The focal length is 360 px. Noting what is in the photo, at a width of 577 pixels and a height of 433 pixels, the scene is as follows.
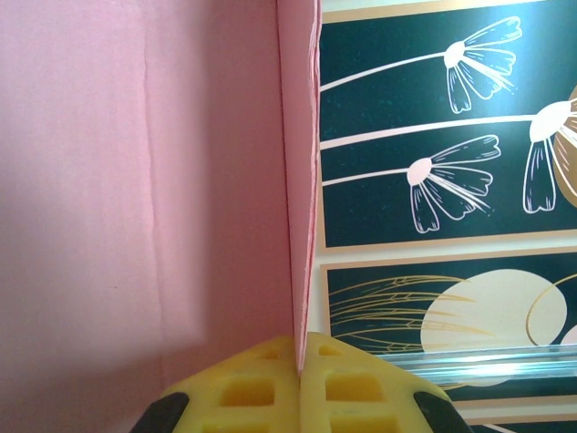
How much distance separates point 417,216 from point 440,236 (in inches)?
2.18

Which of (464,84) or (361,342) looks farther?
(361,342)

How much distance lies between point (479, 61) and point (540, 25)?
7.0 cm

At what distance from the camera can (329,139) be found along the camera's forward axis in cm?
47.7

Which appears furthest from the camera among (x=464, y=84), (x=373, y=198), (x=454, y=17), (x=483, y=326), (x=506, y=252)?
(x=483, y=326)

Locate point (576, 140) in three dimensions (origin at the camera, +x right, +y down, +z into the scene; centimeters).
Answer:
(38.1, -10.0, 47.1)

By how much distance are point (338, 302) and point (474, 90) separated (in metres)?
0.376

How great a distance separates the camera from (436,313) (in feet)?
2.049

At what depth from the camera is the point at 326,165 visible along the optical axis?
495 mm

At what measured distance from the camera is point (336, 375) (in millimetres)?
71

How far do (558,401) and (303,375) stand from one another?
0.776 m

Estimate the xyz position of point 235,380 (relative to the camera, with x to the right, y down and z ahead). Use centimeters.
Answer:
(-1.0, 3.3, 7.1)

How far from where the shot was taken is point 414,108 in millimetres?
456

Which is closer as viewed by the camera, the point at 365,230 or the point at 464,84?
the point at 464,84

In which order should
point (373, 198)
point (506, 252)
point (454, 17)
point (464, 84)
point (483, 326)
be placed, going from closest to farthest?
point (454, 17) < point (464, 84) < point (373, 198) < point (506, 252) < point (483, 326)

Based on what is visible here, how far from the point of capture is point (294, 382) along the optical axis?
0.069 metres

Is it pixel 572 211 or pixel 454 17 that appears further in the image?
pixel 572 211

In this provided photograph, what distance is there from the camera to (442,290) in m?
0.599

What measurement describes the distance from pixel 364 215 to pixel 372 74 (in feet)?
0.643

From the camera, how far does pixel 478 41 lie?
417 millimetres

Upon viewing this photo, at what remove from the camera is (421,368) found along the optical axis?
666 mm

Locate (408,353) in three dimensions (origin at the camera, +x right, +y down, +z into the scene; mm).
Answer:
(228, 259, 675)

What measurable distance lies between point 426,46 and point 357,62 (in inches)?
3.18
